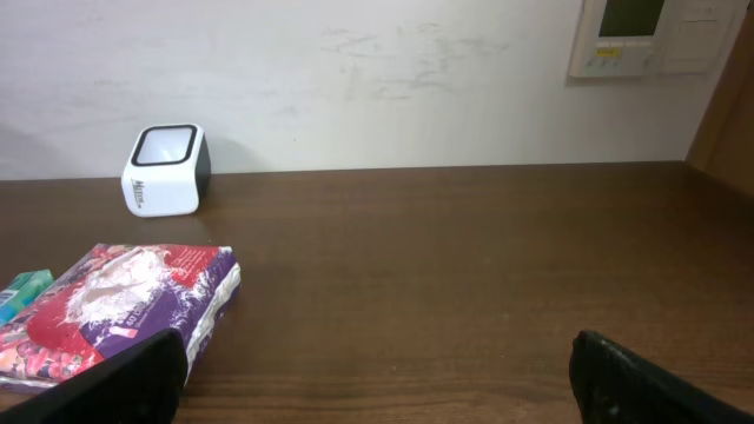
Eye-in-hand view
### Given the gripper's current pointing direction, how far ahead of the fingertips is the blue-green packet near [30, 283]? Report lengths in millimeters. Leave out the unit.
177

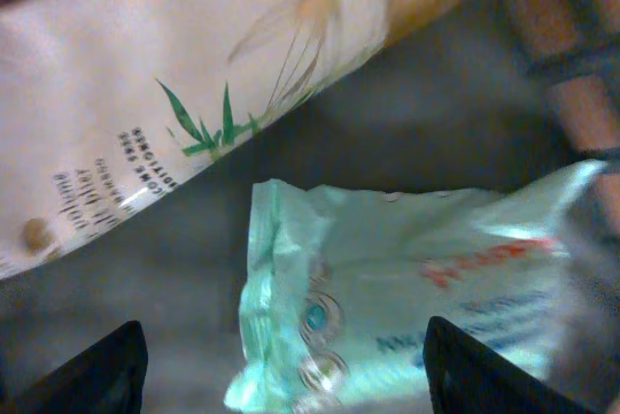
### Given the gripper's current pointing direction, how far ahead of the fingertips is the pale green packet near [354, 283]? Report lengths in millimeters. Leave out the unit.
16

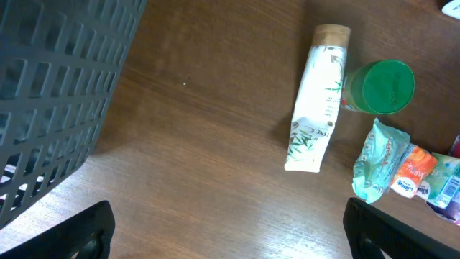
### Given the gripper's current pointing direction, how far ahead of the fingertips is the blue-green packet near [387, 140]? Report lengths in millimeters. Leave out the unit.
225

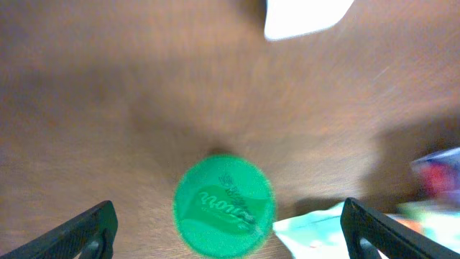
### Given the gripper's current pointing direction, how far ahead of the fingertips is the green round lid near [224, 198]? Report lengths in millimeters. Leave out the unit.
31

